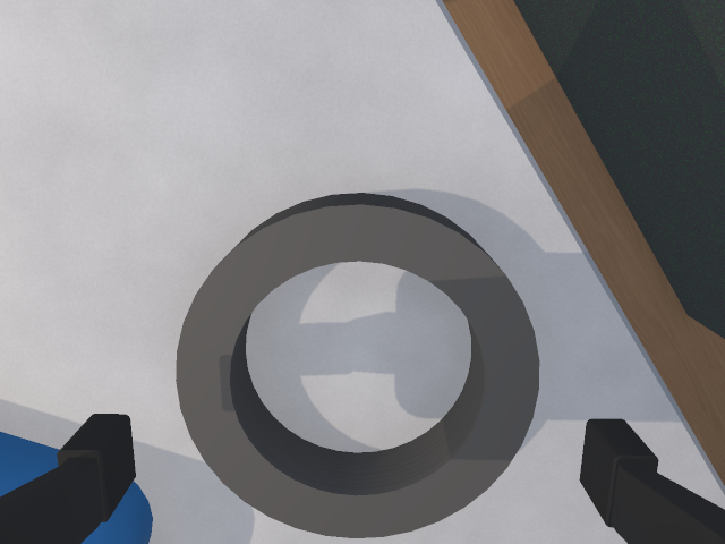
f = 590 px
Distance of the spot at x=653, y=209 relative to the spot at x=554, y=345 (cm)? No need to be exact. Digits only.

82

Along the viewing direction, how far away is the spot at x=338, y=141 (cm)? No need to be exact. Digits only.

18

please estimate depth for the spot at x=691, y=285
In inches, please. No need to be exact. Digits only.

38

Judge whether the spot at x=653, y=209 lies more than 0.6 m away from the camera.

Yes.

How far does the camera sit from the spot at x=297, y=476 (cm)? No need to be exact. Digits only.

19

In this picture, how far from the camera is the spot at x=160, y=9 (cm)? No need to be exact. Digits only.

17

